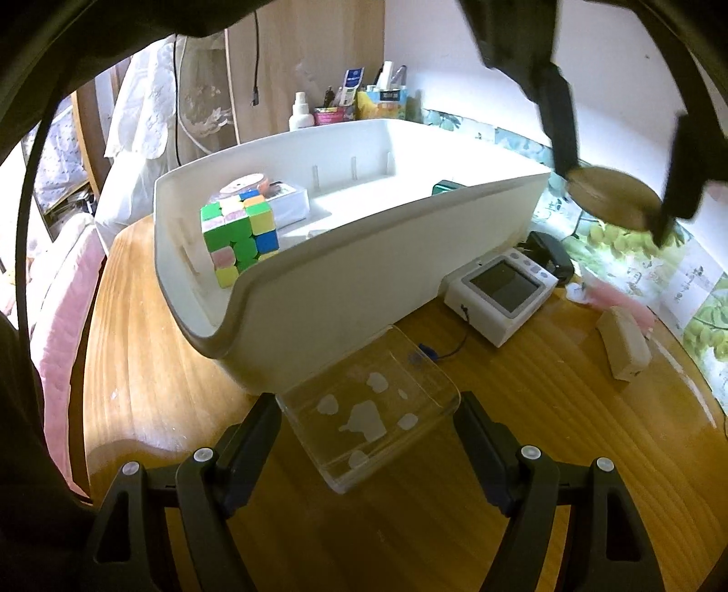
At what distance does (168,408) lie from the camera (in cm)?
13.6

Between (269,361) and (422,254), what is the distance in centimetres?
9.5

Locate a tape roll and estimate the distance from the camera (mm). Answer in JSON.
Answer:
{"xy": [243, 181], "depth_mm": 238}

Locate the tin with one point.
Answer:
(609,191)

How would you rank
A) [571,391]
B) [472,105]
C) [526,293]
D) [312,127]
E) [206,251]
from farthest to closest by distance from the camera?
[472,105]
[312,127]
[206,251]
[526,293]
[571,391]

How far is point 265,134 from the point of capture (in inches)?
14.74

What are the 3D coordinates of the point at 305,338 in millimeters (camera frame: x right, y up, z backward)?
(-29, -8, -127)

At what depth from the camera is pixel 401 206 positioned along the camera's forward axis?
110mm

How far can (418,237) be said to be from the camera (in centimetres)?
13.3

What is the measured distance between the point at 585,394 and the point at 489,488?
0.13 m

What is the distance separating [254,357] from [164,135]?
514 mm

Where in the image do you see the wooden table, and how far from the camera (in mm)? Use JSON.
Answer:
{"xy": [561, 421], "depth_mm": 134}

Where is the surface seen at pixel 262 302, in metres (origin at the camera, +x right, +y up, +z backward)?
(-0.038, 0.007, -0.095)

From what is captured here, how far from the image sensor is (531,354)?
0.17 meters

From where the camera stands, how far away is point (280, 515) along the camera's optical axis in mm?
105

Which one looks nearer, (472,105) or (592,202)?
(592,202)

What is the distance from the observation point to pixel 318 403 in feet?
0.47

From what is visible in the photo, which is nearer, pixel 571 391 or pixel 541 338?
pixel 571 391

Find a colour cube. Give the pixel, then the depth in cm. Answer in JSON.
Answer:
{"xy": [241, 237], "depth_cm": 18.5}

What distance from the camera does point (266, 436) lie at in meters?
0.10

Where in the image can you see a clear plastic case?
(365, 419)

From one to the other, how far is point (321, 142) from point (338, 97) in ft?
0.49

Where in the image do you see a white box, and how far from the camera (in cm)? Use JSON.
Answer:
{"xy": [288, 205], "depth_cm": 25.5}
